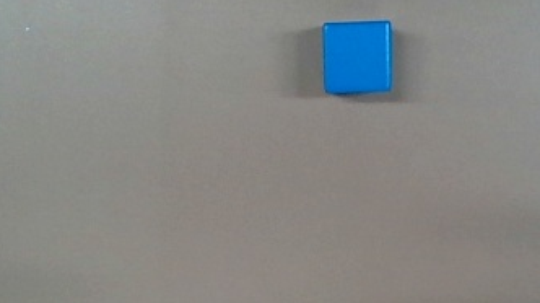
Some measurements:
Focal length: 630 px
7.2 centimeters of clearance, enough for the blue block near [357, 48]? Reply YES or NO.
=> YES
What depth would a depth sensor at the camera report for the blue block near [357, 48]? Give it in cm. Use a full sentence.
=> The estimated depth of the blue block near [357, 48] from the camera is 45.2 centimeters.
